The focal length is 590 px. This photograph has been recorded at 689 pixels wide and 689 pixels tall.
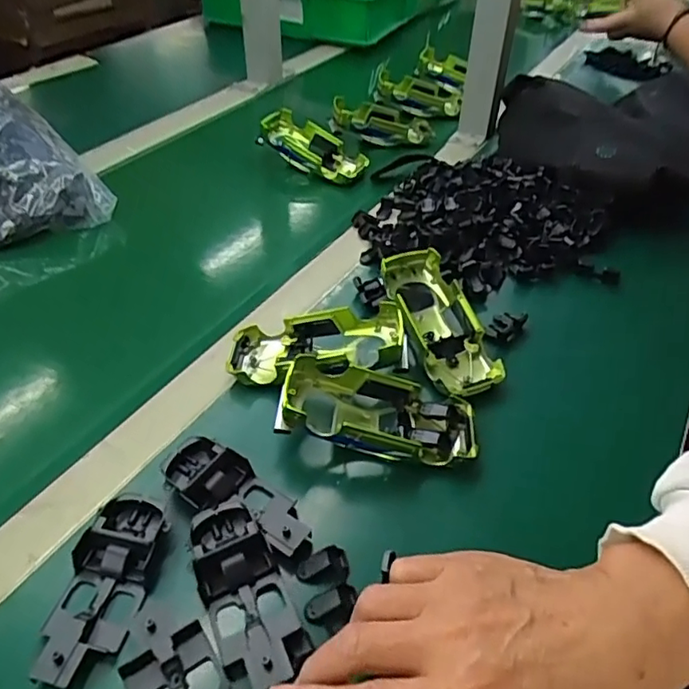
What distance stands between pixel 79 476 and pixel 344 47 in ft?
3.25

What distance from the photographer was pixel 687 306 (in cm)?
52.8

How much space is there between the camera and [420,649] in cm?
24.7

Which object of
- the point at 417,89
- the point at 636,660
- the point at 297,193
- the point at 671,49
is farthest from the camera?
the point at 671,49

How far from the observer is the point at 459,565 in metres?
0.28

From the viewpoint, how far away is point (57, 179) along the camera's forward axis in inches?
23.15

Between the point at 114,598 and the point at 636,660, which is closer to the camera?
the point at 636,660

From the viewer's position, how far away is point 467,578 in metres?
0.27

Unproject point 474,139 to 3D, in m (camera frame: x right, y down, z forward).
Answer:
(0.169, -0.265, 0.758)

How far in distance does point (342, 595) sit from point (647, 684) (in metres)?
0.15

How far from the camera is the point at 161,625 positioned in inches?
11.96

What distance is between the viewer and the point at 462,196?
558mm

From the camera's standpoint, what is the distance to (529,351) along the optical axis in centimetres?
48.5

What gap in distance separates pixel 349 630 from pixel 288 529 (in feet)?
0.30

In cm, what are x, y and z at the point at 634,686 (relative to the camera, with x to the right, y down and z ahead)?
(11.6, 13.7, 23.4)

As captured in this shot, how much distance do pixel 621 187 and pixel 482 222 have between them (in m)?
0.15

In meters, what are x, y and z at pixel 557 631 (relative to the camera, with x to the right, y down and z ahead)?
(0.089, 0.120, 0.244)

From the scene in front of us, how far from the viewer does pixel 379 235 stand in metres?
0.58

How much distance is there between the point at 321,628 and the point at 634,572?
160mm

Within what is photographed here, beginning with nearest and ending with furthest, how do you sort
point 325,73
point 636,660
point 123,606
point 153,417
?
point 636,660 < point 123,606 < point 153,417 < point 325,73

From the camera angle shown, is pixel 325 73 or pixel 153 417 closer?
pixel 153 417

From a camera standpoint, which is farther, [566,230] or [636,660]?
[566,230]

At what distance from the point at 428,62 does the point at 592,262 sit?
54.2cm
